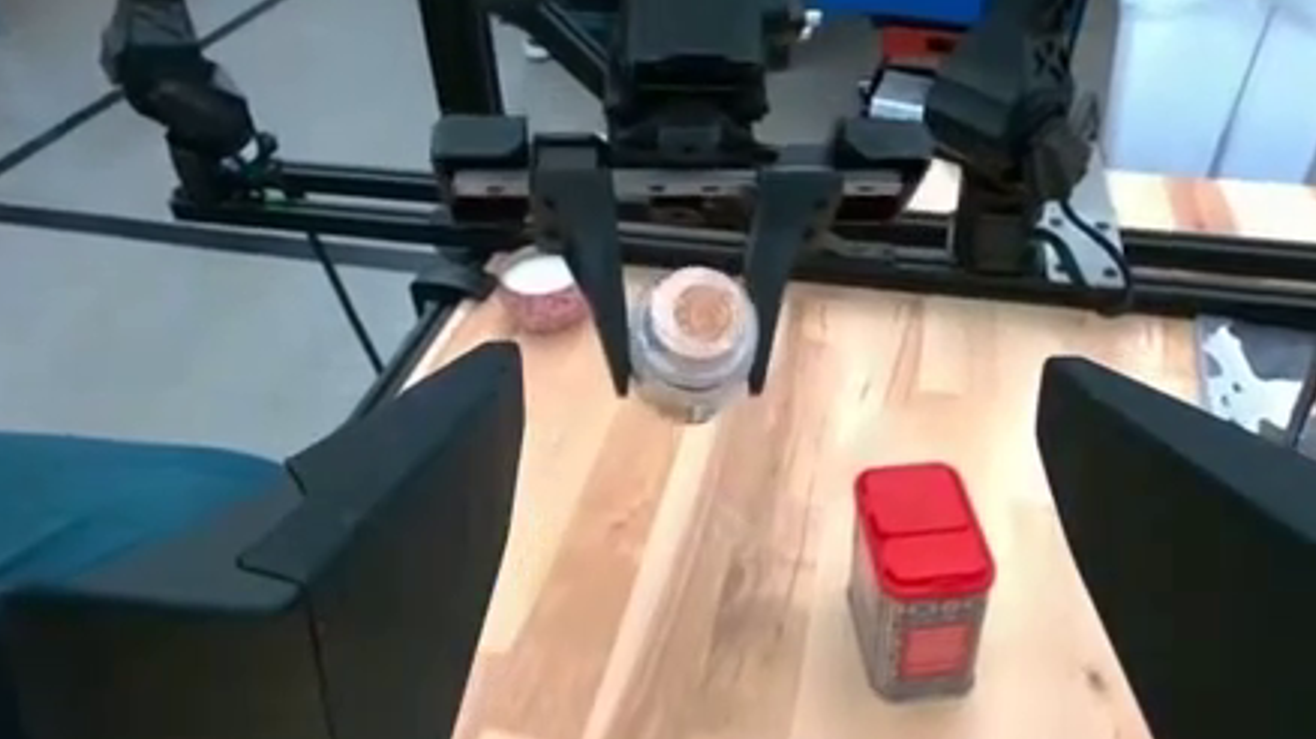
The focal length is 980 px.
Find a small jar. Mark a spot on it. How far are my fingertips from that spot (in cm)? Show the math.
Where the fingertips would meet: pixel (790, 393), depth ≈ 10.9 cm
Small jar: pixel (695, 319), depth ≈ 30.3 cm
Ahead = object depth - fingertip depth = 30.3 - 10.9 = 19.4 cm
Right of the fingertips ≈ -1.1 cm
Down from the fingertips ≈ 1.0 cm
Distance = √(ahead² + right² + down²) = √(19.4² + (-1.1)² + 1.0²) = 19.5 cm
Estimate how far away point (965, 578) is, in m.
0.39
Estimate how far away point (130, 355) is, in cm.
179.9
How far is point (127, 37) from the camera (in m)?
0.69
